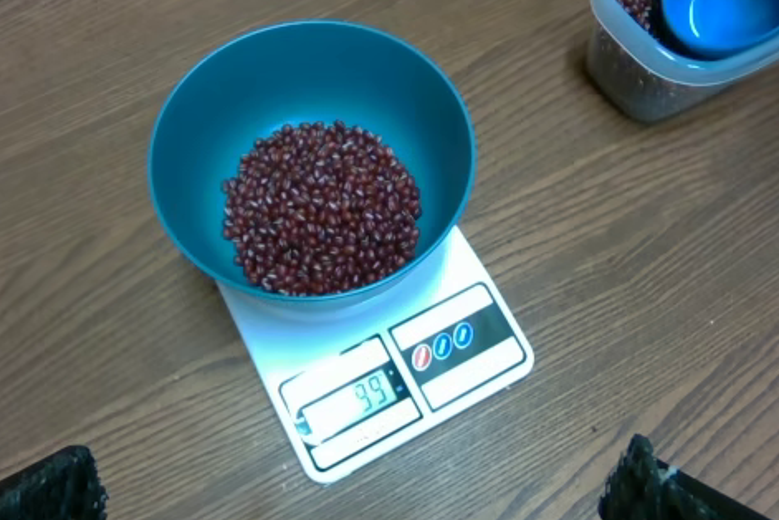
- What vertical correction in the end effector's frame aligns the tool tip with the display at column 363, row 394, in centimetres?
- The gripper should go 12.4 centimetres down.
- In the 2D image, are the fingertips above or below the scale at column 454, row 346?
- In the 2D image, the fingertips are below the scale at column 454, row 346.
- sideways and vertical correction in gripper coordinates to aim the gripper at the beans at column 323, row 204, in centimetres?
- To line the gripper up with the beans at column 323, row 204 in its own frame, it should move 2.4 centimetres left and 2.5 centimetres down.
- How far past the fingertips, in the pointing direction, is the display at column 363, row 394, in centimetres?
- About 18.6 centimetres along the axis.
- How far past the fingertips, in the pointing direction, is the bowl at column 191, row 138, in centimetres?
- About 24.2 centimetres along the axis.
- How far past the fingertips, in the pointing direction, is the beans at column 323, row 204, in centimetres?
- About 24.0 centimetres along the axis.
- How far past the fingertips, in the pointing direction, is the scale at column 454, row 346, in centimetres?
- About 20.7 centimetres along the axis.
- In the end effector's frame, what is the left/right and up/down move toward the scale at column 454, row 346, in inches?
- The gripper should go 2.2 inches right and 4.1 inches down.
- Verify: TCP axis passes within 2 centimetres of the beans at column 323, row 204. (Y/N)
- N
